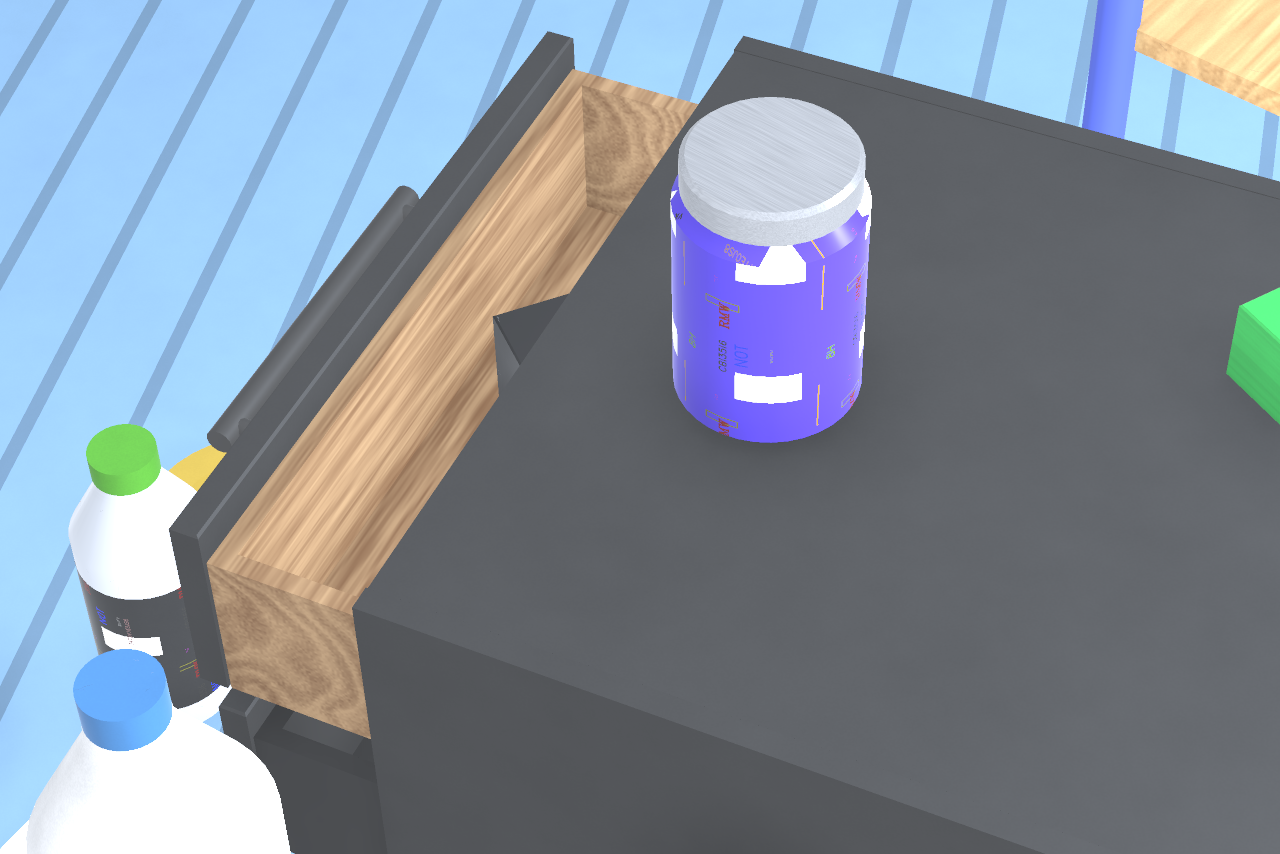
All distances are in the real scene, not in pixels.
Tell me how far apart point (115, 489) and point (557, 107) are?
0.249m

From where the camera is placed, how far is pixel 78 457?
1.401m

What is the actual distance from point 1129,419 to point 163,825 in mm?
363

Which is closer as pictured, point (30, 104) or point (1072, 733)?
point (1072, 733)

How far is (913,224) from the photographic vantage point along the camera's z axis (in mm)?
1059

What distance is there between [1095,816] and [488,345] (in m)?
0.382

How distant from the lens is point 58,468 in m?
1.396

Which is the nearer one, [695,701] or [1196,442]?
[695,701]

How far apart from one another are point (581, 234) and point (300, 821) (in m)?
0.284

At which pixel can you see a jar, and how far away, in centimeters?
[769, 269], 91.3 centimeters

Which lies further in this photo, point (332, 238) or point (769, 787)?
point (332, 238)

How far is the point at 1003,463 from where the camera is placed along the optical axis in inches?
38.31

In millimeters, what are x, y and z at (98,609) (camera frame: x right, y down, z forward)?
(-239, 81, 1228)

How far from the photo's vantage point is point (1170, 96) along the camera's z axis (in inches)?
62.16

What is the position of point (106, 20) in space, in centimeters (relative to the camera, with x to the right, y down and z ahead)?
(-31.5, -24.0, 164.4)

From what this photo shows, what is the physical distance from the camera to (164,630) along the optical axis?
4.038 feet

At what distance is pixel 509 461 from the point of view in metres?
0.978

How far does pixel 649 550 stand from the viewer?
0.948m
